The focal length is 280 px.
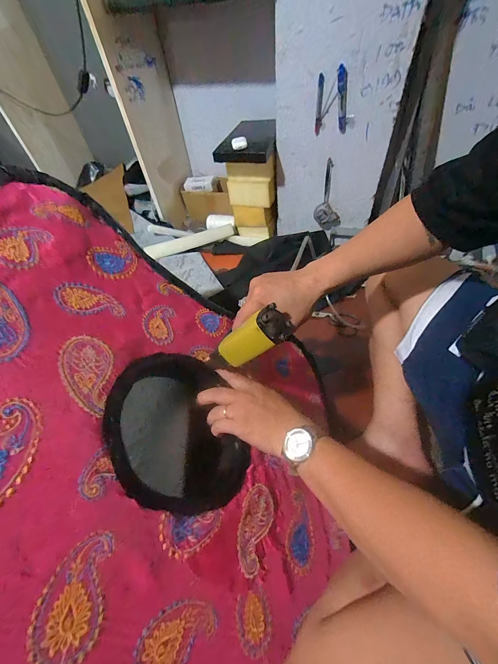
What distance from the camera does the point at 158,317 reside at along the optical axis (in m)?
0.408

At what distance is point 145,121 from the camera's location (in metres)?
0.943

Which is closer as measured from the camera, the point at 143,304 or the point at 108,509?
the point at 108,509

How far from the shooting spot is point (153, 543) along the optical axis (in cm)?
25.6

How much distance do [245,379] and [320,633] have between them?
0.267 m

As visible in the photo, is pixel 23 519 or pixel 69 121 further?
pixel 69 121

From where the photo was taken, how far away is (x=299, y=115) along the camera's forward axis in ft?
2.546

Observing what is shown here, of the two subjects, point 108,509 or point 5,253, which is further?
point 5,253

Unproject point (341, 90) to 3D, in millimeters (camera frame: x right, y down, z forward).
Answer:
(236, -617, 717)

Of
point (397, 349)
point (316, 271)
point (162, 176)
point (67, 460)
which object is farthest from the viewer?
point (162, 176)

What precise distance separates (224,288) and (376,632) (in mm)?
798

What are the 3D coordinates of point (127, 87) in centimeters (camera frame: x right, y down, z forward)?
(-36.0, -72.2, 82.8)

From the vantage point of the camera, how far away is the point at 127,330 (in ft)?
1.177

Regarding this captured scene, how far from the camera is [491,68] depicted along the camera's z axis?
28.83 inches

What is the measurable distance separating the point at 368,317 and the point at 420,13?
2.174ft

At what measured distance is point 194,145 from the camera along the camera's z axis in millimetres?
1145

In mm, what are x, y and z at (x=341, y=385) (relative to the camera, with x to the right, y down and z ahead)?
(235, 136, 712)

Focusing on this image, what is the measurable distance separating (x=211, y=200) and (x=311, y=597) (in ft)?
3.898

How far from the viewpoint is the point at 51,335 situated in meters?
0.291

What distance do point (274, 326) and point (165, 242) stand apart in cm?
86.9

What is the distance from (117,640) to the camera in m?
0.210

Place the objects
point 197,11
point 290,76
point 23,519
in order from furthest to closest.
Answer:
point 197,11, point 290,76, point 23,519

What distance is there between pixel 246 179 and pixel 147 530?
943 millimetres
